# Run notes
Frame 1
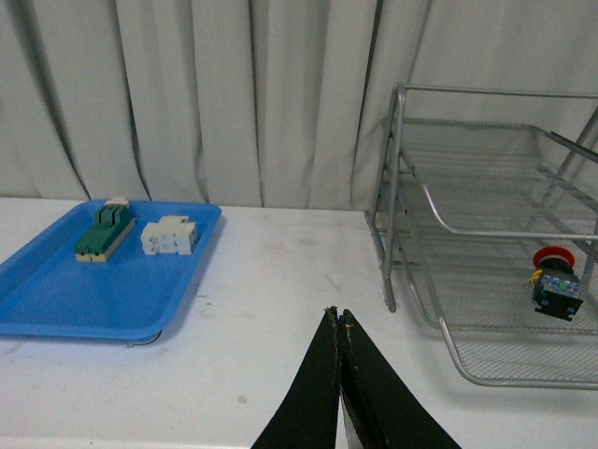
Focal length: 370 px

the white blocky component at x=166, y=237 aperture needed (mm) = 83
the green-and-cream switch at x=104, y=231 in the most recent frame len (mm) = 123
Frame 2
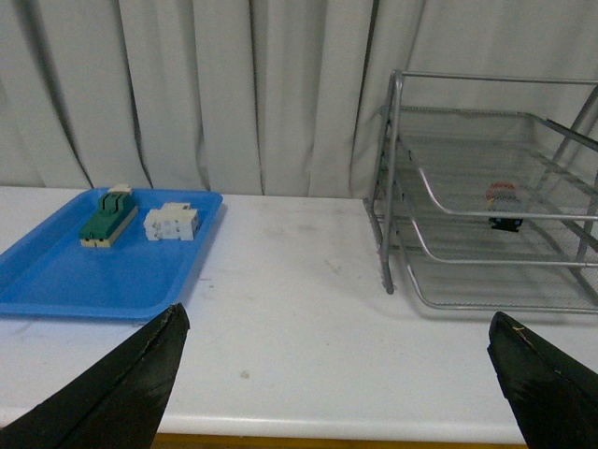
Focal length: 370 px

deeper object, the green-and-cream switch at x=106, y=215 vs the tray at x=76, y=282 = green-and-cream switch
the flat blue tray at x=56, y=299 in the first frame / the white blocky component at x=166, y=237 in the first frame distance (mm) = 168
